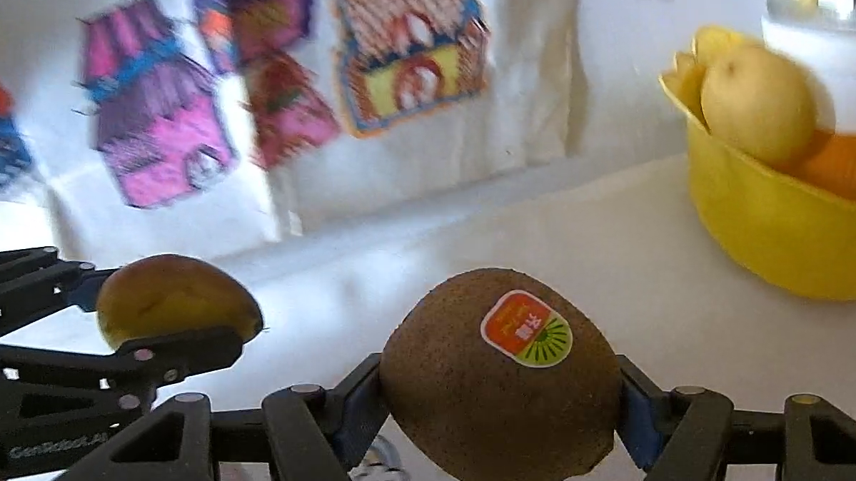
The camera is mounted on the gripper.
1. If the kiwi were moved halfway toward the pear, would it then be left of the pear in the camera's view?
yes
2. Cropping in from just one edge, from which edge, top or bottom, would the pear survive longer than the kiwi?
bottom
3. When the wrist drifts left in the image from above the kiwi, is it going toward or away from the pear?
away from
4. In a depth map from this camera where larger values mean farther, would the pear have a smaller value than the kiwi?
no
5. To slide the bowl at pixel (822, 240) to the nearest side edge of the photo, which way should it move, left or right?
right
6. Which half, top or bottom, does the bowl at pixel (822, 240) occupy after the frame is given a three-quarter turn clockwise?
top
